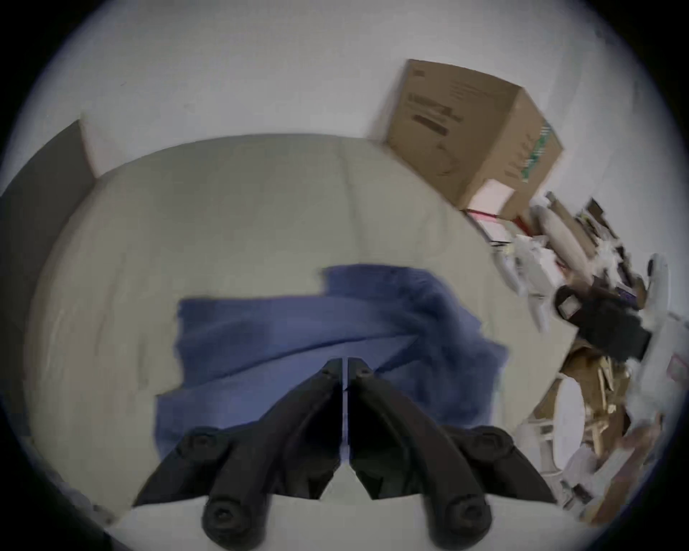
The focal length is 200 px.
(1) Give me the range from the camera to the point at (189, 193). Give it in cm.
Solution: Approx. 38.5 centimetres
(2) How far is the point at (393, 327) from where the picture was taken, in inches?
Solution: Approx. 11.2 inches
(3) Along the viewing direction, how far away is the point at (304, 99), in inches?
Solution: Approx. 25.1 inches
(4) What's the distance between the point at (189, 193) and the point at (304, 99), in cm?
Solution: Approx. 63.4 centimetres
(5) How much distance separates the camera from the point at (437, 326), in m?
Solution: Approx. 0.290 metres
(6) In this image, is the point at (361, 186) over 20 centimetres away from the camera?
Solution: Yep
